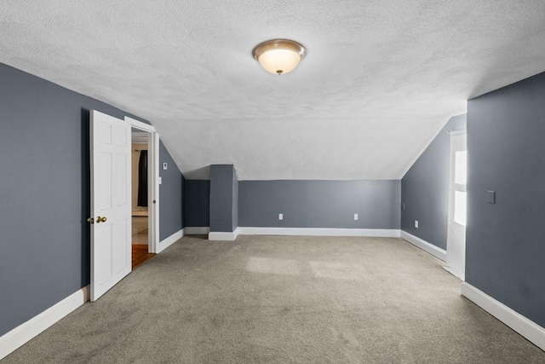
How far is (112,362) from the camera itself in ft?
6.31

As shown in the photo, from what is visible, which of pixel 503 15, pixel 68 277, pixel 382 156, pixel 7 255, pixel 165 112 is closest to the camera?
pixel 503 15

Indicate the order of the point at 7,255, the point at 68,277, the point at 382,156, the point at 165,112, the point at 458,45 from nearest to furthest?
the point at 458,45, the point at 7,255, the point at 68,277, the point at 165,112, the point at 382,156

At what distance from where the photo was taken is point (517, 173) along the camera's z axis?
94.4 inches

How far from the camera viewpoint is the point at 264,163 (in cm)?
525

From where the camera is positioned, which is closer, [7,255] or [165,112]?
[7,255]

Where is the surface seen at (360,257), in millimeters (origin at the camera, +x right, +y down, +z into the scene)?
(1377, 1184, 4277)

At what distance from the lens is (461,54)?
73.5 inches

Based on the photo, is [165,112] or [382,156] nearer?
[165,112]

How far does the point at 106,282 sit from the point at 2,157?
1637 mm

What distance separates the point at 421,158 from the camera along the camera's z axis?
4.84 m

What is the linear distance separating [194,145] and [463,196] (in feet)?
13.7

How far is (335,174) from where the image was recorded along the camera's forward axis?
216 inches

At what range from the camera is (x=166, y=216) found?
4871 mm

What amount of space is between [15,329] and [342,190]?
502 cm

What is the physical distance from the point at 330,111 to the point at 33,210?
3.28m

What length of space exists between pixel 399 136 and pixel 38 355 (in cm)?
498

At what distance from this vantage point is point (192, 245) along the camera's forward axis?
491 cm

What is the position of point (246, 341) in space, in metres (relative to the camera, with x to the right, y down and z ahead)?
(-0.21, 1.27, 2.18)

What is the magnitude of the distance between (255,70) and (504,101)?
7.61ft

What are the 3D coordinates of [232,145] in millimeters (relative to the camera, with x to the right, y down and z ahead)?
(-693, -641, 4793)

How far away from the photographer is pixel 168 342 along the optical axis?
2.16 metres

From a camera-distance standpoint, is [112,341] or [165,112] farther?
[165,112]
